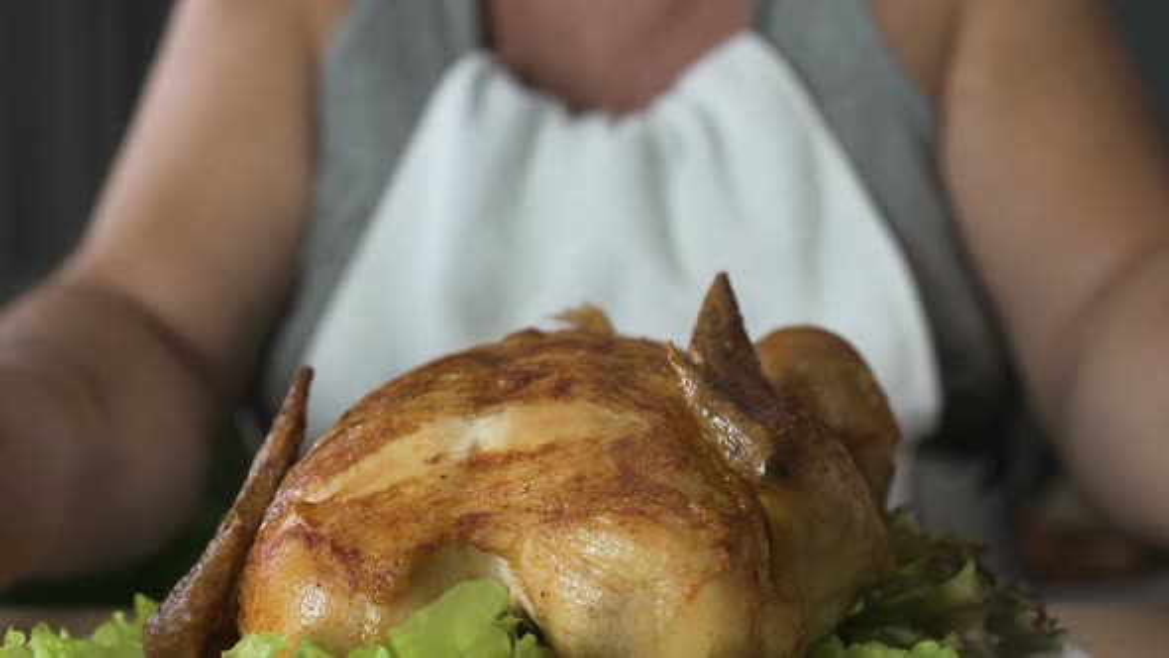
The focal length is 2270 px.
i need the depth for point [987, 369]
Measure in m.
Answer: 1.32
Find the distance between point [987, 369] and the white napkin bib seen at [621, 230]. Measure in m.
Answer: 0.23
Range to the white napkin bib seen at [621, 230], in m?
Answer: 1.30
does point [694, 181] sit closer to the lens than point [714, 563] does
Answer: No.
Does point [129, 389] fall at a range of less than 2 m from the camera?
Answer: Yes.
